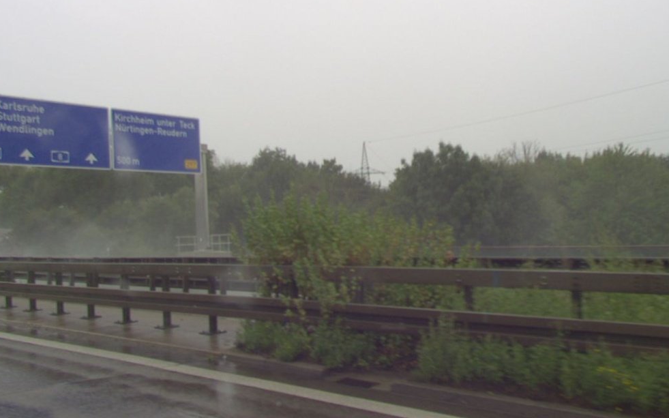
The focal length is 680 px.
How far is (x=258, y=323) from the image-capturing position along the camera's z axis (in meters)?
9.36

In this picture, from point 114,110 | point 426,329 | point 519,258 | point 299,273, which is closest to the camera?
point 426,329

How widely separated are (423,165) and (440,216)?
43204 millimetres

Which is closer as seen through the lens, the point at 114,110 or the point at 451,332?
the point at 451,332

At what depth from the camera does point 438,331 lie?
699cm

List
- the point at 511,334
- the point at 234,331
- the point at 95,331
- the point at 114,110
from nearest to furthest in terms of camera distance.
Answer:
1. the point at 511,334
2. the point at 234,331
3. the point at 95,331
4. the point at 114,110

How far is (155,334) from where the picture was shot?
10925 millimetres

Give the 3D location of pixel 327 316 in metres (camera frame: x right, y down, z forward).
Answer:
(-0.07, 1.28, 8.30)

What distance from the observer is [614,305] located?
25.3ft

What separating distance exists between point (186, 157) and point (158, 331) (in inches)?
1439

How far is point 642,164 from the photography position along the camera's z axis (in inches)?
1861

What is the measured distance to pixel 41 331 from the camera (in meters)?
12.6

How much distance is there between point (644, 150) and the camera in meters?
48.4

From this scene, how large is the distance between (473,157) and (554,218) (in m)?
8.80

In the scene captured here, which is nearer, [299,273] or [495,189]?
[299,273]

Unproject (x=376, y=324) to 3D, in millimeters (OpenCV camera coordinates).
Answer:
(492, 1302, 7825)

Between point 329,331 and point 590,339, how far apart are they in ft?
15.1

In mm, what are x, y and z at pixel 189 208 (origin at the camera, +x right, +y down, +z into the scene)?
(-15299, -28, 72909)

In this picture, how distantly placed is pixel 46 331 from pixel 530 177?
53.1 meters

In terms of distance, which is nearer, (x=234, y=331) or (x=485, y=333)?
(x=485, y=333)

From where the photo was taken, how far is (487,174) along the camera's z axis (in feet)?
173

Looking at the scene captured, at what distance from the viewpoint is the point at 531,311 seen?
6578 mm

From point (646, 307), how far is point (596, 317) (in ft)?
1.70
